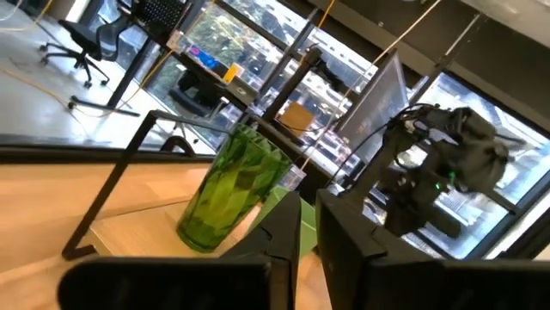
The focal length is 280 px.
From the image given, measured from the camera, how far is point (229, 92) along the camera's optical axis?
223.6 centimetres

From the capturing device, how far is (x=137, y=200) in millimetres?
419

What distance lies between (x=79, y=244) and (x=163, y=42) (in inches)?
91.29

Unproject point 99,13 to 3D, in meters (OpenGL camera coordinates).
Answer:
(-2.252, 1.821, -3.472)

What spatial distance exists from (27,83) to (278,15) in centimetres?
266.3

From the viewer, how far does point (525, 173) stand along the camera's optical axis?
3039 mm

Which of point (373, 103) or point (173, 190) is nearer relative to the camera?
point (173, 190)

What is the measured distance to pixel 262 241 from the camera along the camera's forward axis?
65mm

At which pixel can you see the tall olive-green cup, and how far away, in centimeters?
(232, 186), 34.0 centimeters

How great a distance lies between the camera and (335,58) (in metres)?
3.415

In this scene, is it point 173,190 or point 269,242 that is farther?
point 173,190

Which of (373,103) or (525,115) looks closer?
(373,103)

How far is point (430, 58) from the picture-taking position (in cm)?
314.4

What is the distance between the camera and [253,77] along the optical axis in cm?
356.8

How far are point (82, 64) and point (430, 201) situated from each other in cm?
390.6

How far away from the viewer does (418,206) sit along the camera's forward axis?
47.4 centimetres

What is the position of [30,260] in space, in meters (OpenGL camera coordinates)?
(-0.227, -0.094, -0.253)

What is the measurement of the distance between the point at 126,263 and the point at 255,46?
3.779 meters
